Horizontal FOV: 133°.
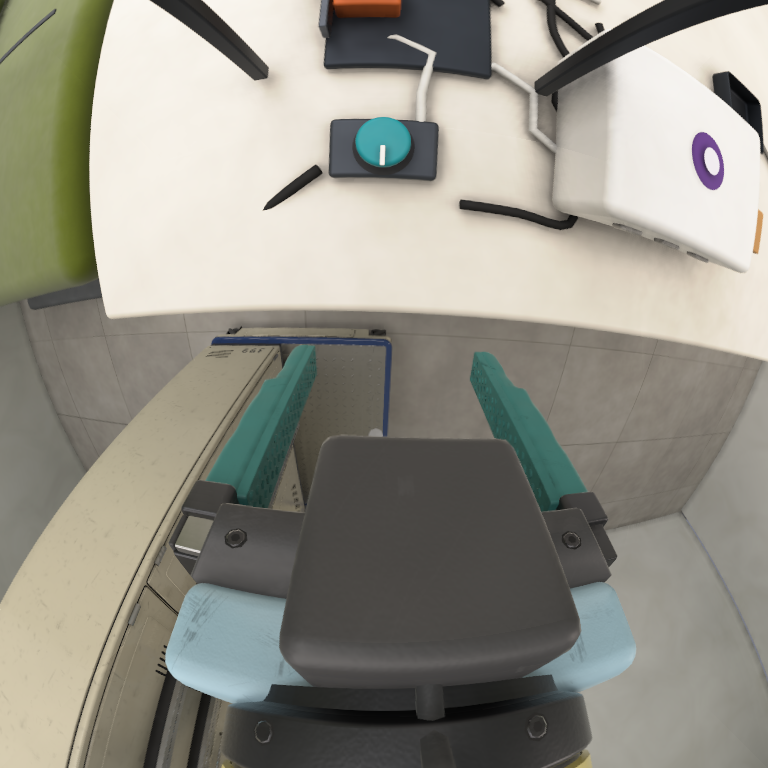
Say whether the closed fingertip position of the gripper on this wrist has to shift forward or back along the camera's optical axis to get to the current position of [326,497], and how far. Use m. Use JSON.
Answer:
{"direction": "back", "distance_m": 0.129}

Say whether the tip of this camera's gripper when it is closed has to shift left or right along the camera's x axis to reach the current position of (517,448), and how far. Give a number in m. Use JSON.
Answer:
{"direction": "right", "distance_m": 0.040}

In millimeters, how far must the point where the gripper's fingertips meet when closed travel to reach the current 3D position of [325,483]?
130

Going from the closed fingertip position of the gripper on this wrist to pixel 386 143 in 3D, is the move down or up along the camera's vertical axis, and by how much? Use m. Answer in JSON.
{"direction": "up", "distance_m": 0.185}

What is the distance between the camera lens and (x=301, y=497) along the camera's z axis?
4.081ft

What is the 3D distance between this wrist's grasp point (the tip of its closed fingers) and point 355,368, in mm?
857

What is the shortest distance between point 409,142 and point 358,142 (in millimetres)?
42

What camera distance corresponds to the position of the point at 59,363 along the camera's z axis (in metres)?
1.18

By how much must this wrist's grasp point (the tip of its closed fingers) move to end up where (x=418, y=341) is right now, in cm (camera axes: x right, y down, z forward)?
(11.5, -13.8, 97.7)

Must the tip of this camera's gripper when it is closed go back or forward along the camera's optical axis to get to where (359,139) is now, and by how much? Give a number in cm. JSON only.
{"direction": "forward", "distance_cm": 4.9}

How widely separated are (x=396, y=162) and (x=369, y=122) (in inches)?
1.68

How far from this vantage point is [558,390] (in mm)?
1241

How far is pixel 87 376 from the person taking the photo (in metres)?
1.22

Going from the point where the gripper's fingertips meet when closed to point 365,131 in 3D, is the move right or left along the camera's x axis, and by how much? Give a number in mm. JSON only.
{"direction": "left", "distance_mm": 21}

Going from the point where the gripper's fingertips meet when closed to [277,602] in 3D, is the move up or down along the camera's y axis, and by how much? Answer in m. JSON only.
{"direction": "down", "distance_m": 0.047}

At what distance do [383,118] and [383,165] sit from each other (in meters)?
0.04

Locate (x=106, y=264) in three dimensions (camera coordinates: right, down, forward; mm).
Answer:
(-355, -153, 297)

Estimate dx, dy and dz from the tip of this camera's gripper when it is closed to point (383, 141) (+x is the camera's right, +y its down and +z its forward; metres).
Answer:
(-0.006, -0.187, 0.050)

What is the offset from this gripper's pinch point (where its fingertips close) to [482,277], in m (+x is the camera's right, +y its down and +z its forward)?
(0.096, -0.099, 0.150)

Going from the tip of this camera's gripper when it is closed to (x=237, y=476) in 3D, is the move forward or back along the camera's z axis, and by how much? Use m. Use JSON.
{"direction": "back", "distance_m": 0.087}
